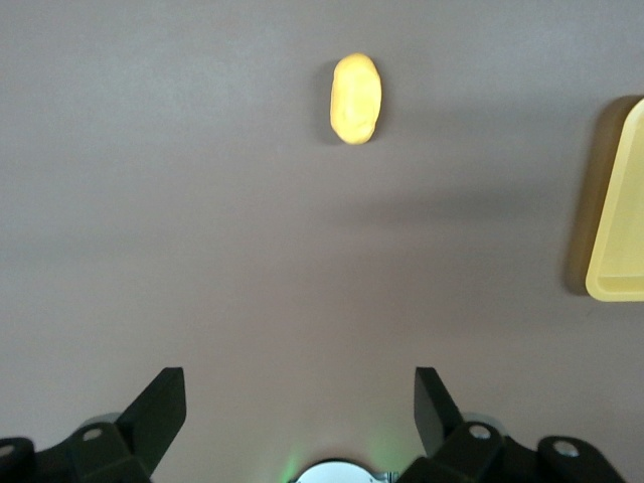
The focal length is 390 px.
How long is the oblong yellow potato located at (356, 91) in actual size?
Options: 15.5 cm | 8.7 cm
8.7 cm

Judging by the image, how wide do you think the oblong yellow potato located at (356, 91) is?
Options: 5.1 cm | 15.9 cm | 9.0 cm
5.1 cm

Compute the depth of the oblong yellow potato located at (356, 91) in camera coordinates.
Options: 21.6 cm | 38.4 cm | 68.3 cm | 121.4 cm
38.4 cm

